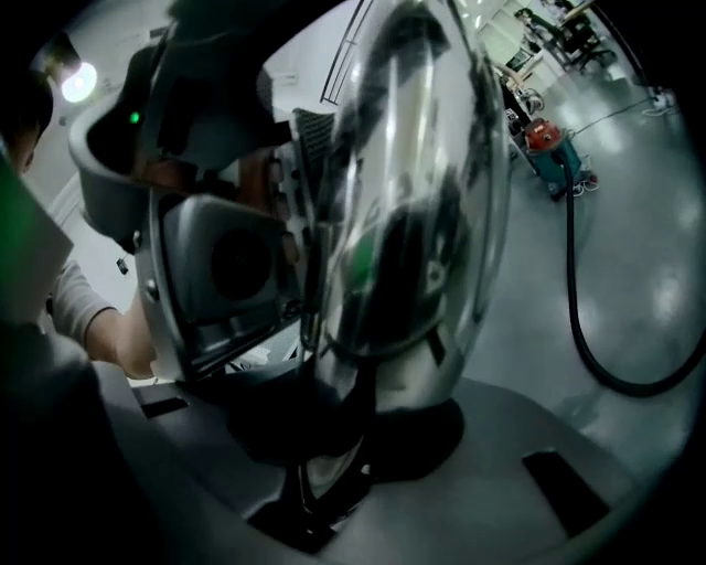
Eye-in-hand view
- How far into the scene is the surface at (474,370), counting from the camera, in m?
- 0.653 m
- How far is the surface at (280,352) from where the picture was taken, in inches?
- 67.8 in
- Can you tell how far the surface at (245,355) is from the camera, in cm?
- 109.9 cm
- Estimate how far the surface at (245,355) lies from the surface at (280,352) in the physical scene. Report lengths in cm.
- 67.0 cm
